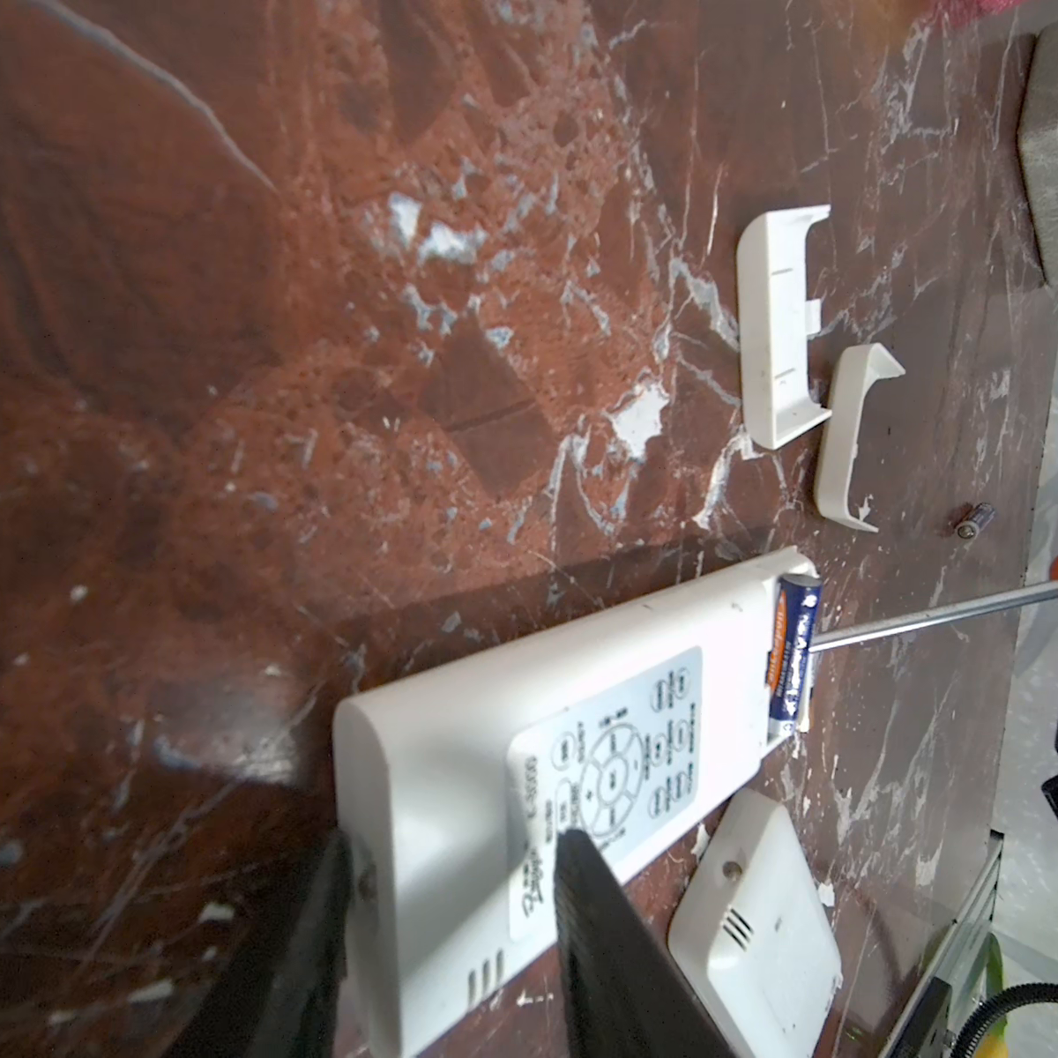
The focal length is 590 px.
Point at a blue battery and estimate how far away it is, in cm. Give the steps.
Pixel: (798, 585)
Opposite edges: (783, 737), (800, 574)
Apparent span = sqrt((800 - 783)**2 + (737 - 574)**2) = 164 px
Real span ~ 3.9 cm
Distance = focal length * real span / apparent span = 590 * 3.9 / 164 = 14.0 cm
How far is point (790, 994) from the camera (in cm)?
19.4
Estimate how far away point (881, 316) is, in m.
0.225
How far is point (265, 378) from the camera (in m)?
0.082
